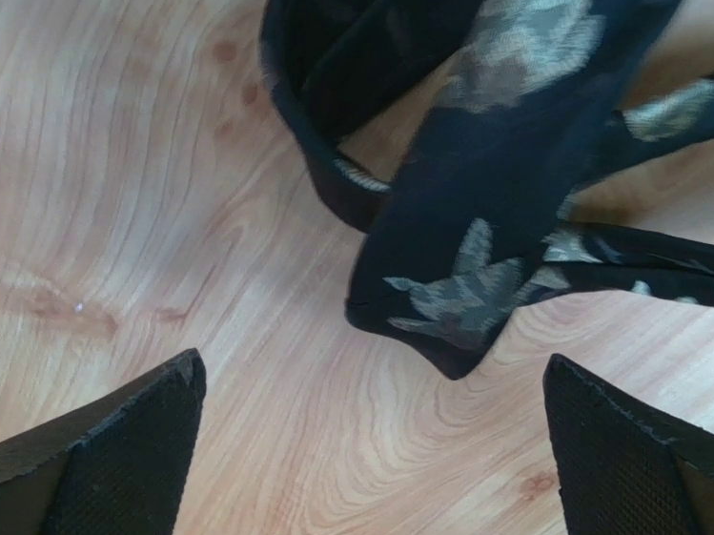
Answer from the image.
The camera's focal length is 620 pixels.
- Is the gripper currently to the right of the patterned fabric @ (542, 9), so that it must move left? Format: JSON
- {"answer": false}
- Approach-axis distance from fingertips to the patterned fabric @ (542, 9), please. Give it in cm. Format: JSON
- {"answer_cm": 1.1}
